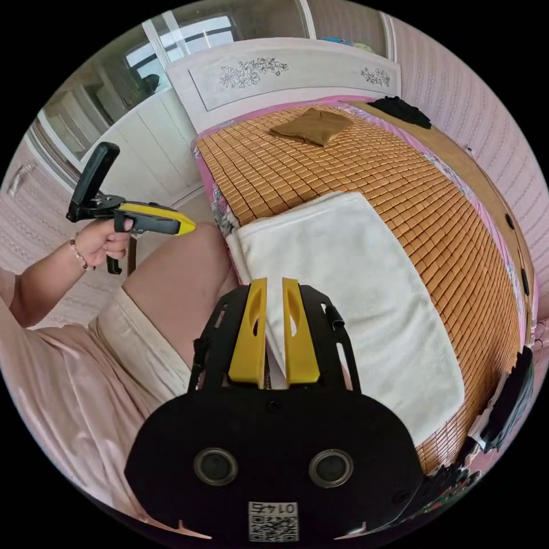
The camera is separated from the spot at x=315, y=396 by 4.4 cm.
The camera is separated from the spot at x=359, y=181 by 34.7 cm.
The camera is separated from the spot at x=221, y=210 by 39.0 cm.
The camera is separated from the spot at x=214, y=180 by 42.8 cm.
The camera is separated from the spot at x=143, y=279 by 23.6 cm.
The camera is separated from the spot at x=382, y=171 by 35.7 cm.
